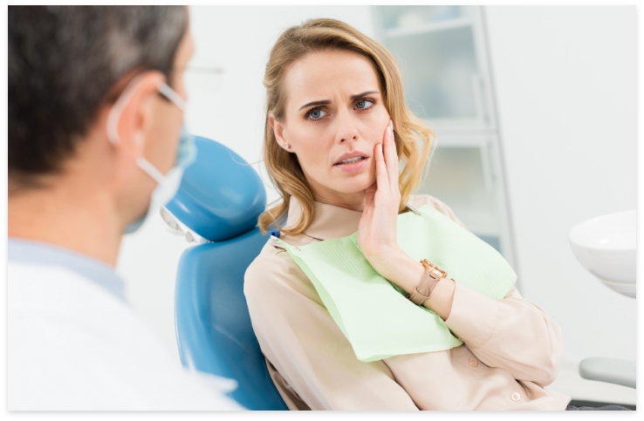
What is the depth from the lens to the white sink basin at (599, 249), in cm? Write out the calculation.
Opposite edges: (631, 210), (631, 298)
Actual size parallel to the image plane ≈ 18.8 cm
Size in pixels = 298 - 210 = 88 px
Focal length ≈ 590 px
Distance = focal length · actual size / size in pixels = 590 · 18.8 / 88 = 126.0 cm
